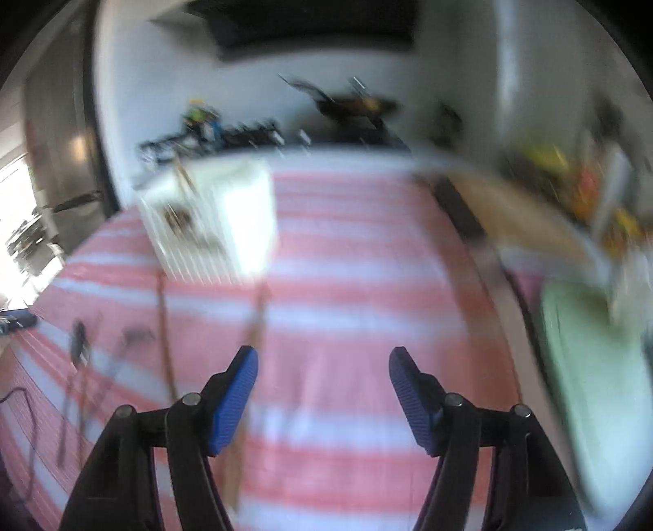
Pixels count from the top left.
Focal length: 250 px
In this photo, of point (491,170) and point (196,327), the one closer to the camera is point (196,327).
In the real scene, point (129,328) and point (133,179) are separated by 825mm, point to point.
Point (338,268) lies at roughly 319mm from the camera.
